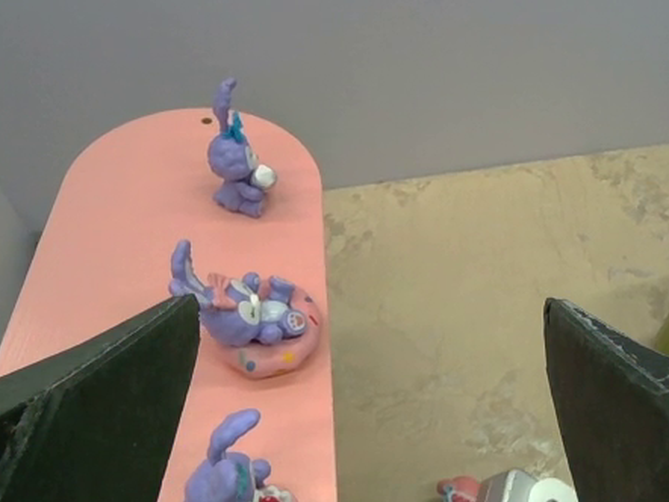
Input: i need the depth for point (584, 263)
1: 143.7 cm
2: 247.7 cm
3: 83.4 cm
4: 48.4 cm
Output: 3
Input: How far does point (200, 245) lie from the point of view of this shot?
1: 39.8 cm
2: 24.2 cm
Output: 1
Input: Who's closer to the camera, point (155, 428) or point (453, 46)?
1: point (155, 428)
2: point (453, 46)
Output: 1
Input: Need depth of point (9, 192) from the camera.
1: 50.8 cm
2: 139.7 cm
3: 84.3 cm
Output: 3
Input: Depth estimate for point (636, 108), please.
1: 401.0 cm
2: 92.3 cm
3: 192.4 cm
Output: 2
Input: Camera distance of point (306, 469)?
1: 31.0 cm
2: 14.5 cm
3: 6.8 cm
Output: 1
